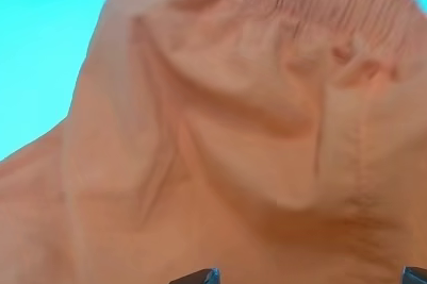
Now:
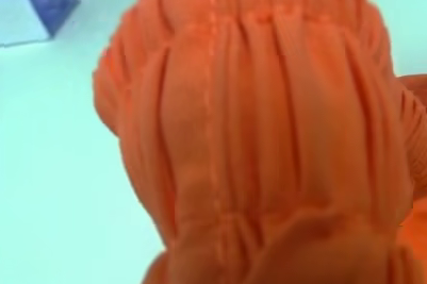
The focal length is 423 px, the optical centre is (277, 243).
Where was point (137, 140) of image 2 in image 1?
moved
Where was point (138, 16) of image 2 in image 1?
moved
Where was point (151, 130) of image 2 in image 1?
moved
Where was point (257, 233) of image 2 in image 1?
moved
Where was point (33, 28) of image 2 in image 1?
out of view
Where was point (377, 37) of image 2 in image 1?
moved
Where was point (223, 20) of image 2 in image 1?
moved
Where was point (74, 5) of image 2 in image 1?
out of view
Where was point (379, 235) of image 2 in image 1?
moved
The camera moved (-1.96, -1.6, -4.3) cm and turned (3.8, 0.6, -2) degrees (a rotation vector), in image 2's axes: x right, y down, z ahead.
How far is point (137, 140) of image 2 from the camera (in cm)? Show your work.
Match in image 1: it moved, so can't triangulate
Estimated depth: about 6.4 cm
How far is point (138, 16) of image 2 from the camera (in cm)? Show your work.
Match in image 1: it moved, so can't triangulate
Estimated depth: about 6.8 cm
